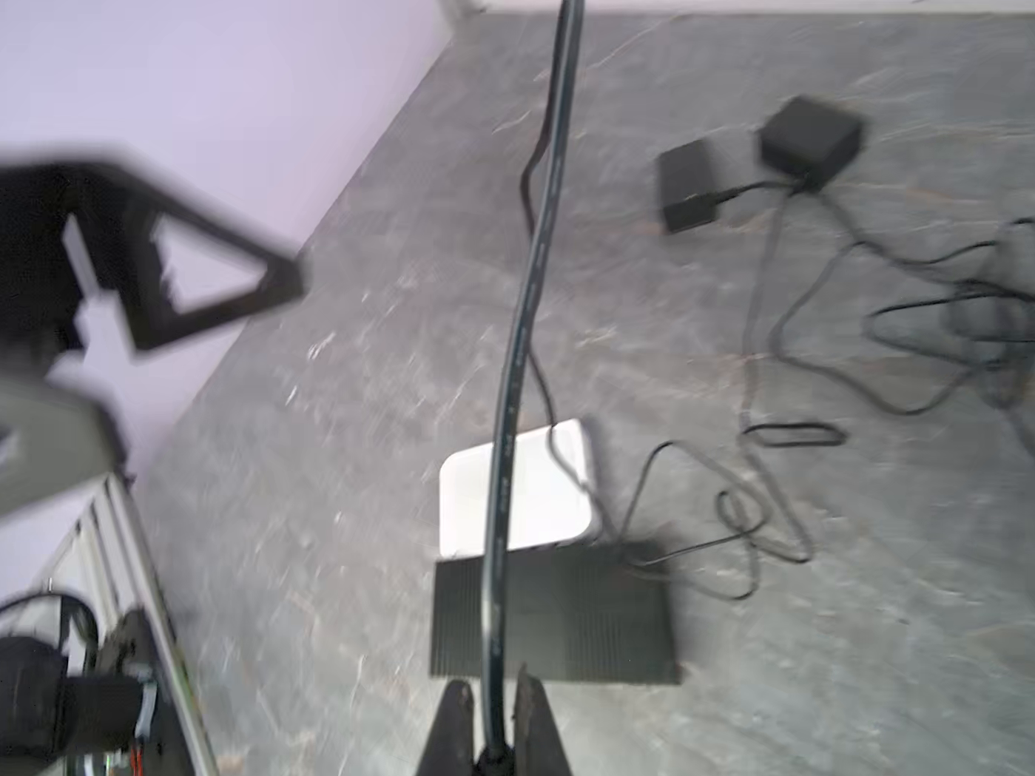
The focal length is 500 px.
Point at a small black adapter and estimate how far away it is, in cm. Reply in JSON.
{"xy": [813, 135], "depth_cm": 30.2}
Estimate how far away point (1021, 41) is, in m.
0.287
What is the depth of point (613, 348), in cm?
34.8
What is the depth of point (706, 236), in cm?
34.4
